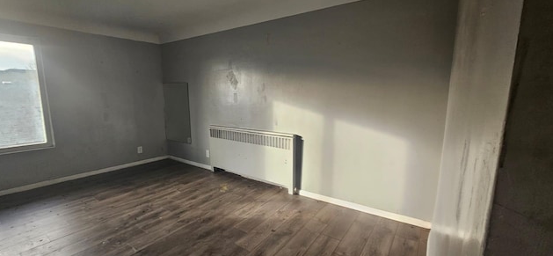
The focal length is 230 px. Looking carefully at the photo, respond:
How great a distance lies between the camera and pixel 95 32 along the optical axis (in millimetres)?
3511

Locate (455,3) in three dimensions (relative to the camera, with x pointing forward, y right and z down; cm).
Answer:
(189, 146, -101)

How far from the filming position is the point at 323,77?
2.65 metres

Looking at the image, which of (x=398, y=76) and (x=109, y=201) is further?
(x=109, y=201)

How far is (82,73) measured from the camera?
3.45 meters

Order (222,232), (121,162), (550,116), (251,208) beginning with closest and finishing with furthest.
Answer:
(550,116) → (222,232) → (251,208) → (121,162)

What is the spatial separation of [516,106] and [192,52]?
13.5ft

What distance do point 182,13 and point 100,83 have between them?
181cm

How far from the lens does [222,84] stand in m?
3.55

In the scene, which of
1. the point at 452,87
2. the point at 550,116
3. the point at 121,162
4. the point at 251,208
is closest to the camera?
the point at 550,116

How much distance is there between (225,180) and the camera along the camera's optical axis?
11.4ft

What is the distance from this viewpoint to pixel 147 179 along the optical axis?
3.55 meters

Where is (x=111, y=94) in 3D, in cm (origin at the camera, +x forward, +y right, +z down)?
(379, -271, -55)

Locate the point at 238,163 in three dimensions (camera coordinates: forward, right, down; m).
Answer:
(3.46, -0.56, 0.53)

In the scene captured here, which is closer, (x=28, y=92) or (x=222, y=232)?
(x=222, y=232)

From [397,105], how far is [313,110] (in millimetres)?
895

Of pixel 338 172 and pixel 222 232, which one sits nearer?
pixel 222 232

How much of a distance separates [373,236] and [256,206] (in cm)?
126

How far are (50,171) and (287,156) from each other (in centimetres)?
338

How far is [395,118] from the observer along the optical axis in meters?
2.28

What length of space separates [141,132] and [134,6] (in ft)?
7.26

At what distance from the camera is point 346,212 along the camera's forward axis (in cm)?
256

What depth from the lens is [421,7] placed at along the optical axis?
2043 millimetres
